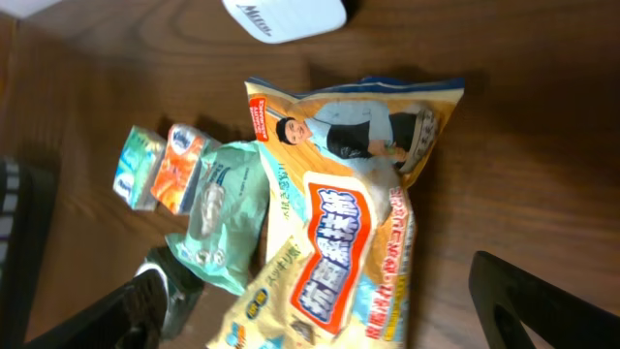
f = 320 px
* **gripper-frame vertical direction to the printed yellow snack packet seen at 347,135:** Up
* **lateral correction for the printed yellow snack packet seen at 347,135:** Right
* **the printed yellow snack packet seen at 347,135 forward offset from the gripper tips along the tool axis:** 8.7 cm
